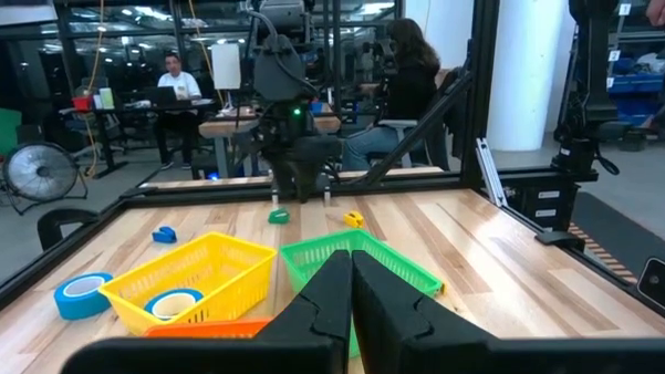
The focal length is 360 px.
Q: Would a leftward sideways sweep of the gripper, in the camera's view, be the direction that could clip the blue tape roll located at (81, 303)?
A: yes
Q: Swinging the camera left or right: which one points it more away from the blue tape roll?
A: right
